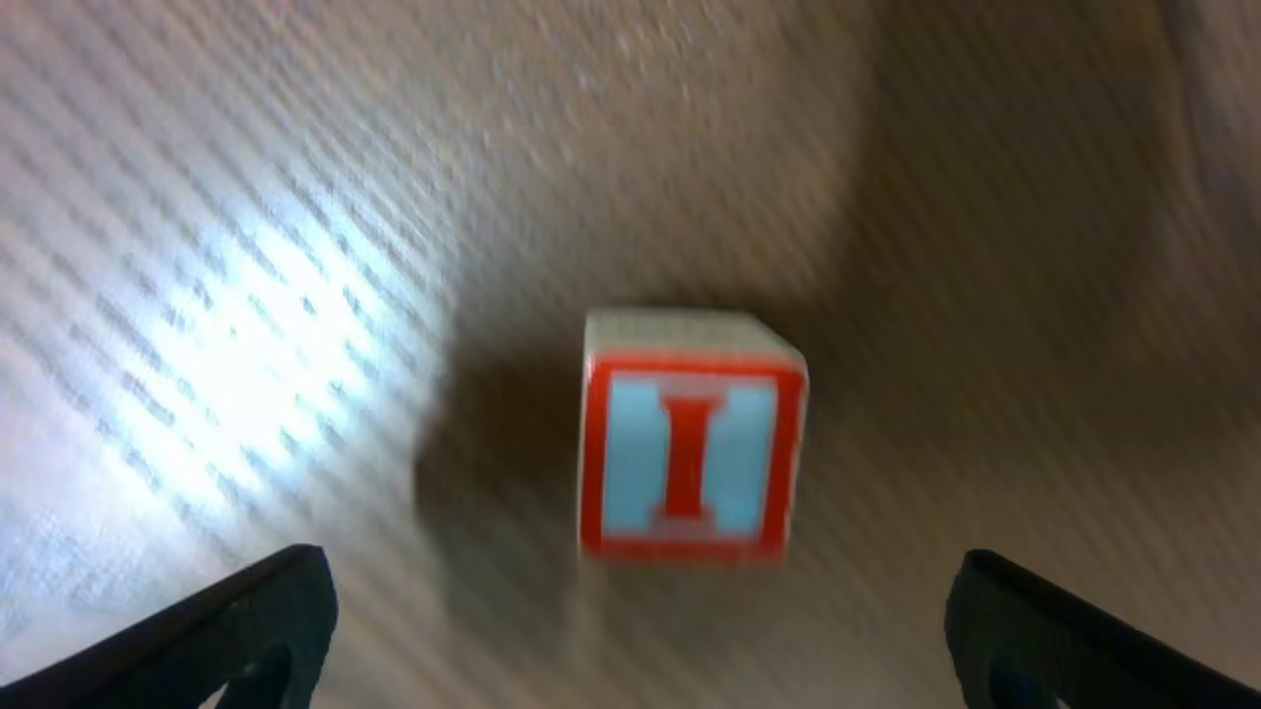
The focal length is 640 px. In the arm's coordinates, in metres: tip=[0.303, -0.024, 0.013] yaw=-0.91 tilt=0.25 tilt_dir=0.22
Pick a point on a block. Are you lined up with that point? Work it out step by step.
Block: pixel (694, 377)
Going straight down, the gripper lands at: (616, 504)
Error right in the picture ≈ 0.007 m
Error up in the picture ≈ 0.034 m
Picture right, in the arm's axes = (cos(yaw), sin(yaw)) = (cos(-0.91), sin(-0.91)) = (0.614, -0.790)
Picture up, in the arm's axes = (-sin(yaw), cos(yaw)) = (0.790, 0.614)
Move = error right * picture right + error up * picture up = 0.007 * (0.614, -0.790) + 0.034 * (0.790, 0.614) = (0.031, 0.015) m
Goal = tip + move = (0.303, -0.024) + (0.031, 0.015) = (0.334, -0.009) m
Length of the move = sqrt(0.031^2 + 0.015^2) = 0.034 m
Lined up (within 0.02 m)? 0.034 >= 0.02, so no
